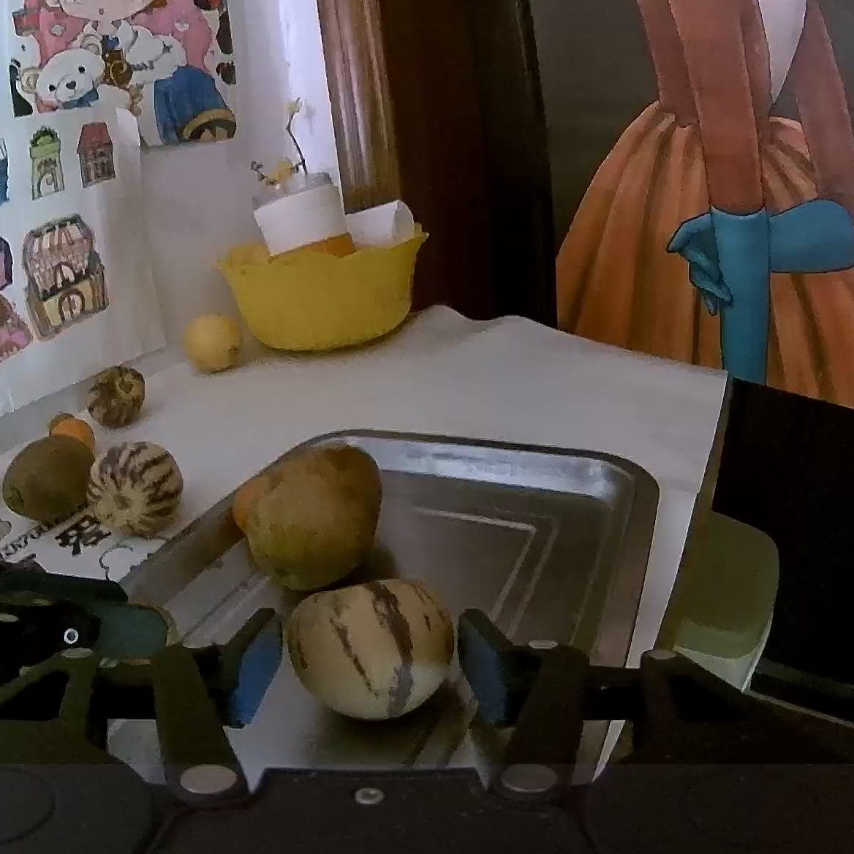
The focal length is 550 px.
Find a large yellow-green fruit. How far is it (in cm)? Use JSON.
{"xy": [313, 524], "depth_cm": 20.6}
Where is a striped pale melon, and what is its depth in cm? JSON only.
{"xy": [369, 648], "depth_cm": 12.9}
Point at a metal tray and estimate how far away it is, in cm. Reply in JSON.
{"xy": [627, 499], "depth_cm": 22.6}
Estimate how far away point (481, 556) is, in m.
0.23
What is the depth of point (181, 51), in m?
0.41
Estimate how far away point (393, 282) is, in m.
0.47
